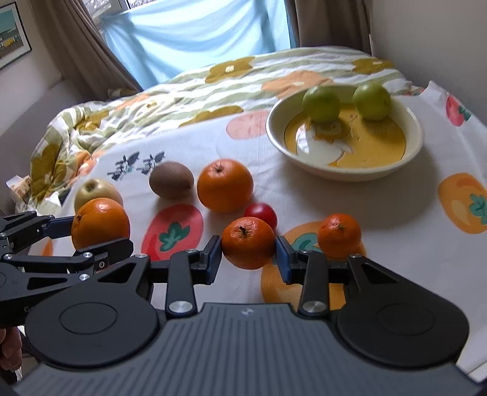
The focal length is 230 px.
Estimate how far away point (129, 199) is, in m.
0.303
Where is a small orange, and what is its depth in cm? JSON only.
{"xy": [247, 239], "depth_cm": 12.5}
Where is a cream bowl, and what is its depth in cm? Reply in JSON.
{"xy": [288, 107], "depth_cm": 31.4}
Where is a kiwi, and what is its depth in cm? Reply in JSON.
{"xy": [171, 180], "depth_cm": 26.0}
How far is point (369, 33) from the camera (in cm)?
104.0
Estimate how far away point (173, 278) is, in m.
0.074
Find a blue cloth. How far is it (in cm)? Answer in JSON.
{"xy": [161, 39], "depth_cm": 130.0}
